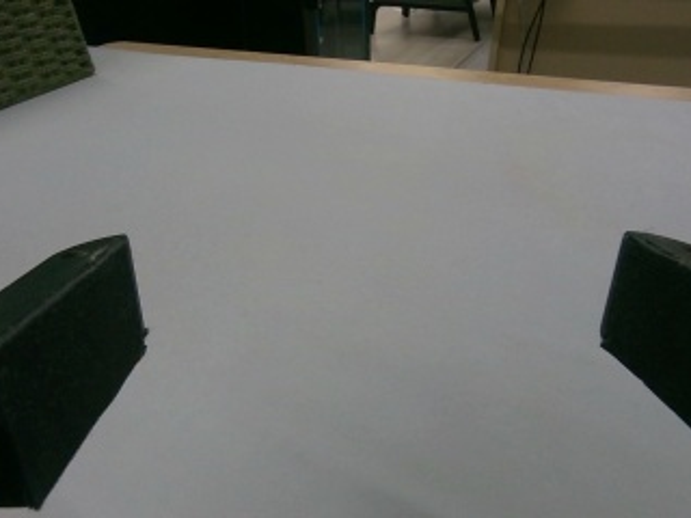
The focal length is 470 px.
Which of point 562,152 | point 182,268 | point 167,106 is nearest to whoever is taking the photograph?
point 182,268

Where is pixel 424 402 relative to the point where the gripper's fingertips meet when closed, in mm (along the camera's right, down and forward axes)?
(21, 44, 53)

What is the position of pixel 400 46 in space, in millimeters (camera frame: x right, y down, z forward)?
(366, -1420, 3128)

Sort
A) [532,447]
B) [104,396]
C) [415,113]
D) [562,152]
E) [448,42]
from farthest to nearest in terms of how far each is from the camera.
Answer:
[448,42]
[415,113]
[562,152]
[532,447]
[104,396]

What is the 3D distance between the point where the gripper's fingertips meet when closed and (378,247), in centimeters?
12.5

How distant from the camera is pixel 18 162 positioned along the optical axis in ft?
1.118

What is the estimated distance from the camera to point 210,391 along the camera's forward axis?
0.566 feet

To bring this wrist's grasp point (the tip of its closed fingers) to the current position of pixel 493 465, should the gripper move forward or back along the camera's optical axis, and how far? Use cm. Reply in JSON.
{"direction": "forward", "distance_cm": 3.3}

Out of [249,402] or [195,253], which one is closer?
[249,402]

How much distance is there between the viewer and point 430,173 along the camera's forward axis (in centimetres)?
29.3

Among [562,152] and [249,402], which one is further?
[562,152]

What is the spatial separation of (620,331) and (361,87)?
1.264 ft

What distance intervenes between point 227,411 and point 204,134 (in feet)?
0.845

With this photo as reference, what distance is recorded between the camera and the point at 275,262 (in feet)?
0.751

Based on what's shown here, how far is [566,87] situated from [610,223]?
0.905 ft

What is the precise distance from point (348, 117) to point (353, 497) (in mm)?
296

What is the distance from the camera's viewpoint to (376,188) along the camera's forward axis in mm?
281

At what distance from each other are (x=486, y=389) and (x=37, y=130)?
1.349ft

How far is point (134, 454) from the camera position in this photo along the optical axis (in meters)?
0.154

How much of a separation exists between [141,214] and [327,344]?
0.149m

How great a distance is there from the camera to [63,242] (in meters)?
0.254

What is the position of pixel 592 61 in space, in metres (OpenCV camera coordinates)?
(0.721, -0.577, 1.373)

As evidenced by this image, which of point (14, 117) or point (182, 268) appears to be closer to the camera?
point (182, 268)

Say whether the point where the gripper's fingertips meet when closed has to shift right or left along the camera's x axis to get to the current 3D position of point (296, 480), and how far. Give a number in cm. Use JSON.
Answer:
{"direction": "left", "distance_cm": 2.2}

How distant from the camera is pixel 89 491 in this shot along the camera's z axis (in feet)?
0.469

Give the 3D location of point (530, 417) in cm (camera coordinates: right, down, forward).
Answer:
(6.2, 5.3, 15.8)

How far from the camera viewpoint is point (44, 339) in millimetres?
62
